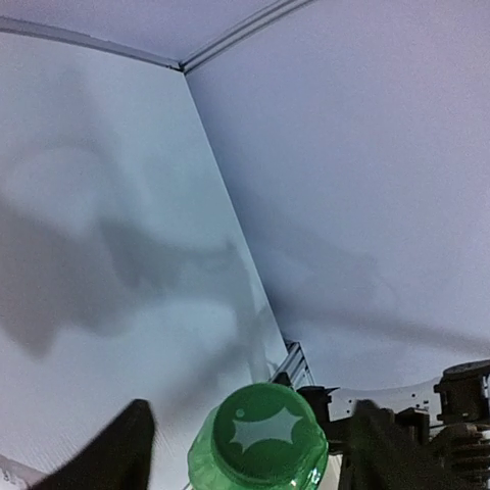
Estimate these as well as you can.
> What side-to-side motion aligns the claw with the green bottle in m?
Right 0.002 meters.
